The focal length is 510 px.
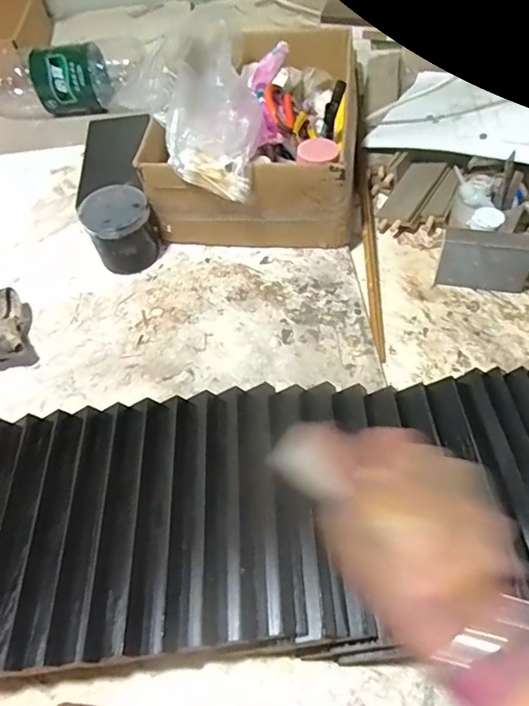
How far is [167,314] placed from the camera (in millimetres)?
615

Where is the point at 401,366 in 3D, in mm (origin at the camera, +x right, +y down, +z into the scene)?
(153, 15, 567)

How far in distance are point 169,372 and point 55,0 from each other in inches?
40.82

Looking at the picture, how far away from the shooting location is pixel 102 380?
0.57 metres

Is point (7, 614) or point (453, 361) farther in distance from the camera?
point (453, 361)

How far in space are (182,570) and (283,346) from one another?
0.27 metres

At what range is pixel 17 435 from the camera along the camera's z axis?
1.527 ft

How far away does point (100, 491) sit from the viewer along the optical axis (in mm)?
426

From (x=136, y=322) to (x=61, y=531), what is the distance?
0.897 ft

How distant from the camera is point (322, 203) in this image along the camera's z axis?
1.984 ft

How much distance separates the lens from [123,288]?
0.65m

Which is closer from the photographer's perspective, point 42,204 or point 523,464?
point 523,464

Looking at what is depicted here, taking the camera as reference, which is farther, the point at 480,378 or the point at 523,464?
the point at 480,378

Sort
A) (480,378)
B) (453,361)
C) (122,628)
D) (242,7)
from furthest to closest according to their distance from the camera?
(242,7), (453,361), (480,378), (122,628)

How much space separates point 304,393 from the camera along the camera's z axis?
47.0cm

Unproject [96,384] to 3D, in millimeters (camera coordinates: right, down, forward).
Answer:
(-187, 35, 565)

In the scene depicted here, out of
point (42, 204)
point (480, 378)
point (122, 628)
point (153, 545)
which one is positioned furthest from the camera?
point (42, 204)

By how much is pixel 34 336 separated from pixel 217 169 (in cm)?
29.3

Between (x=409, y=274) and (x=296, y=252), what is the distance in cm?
14.7

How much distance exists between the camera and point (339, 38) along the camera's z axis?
0.78m

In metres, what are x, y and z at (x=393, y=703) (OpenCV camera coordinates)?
(0.095, 0.259, 0.375)

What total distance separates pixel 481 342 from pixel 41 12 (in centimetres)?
109.2

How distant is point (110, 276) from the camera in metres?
0.66
